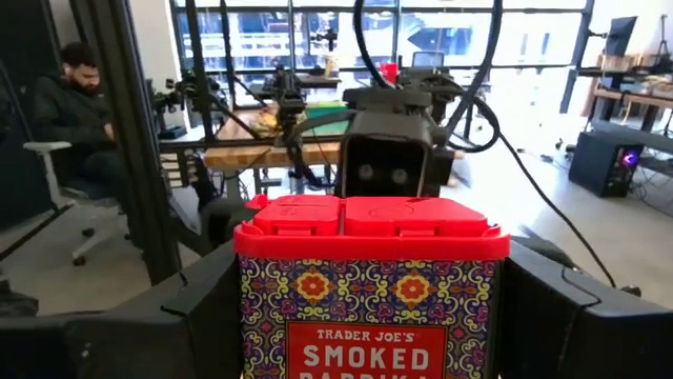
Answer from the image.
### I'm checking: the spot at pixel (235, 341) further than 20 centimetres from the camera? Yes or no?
No

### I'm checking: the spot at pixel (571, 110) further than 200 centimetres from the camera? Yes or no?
Yes

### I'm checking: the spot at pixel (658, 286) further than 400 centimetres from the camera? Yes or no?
No

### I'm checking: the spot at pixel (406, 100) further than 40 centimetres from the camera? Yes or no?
No

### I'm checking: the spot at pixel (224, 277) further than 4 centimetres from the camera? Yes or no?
Yes

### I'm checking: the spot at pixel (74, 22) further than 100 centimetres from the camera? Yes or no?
Yes

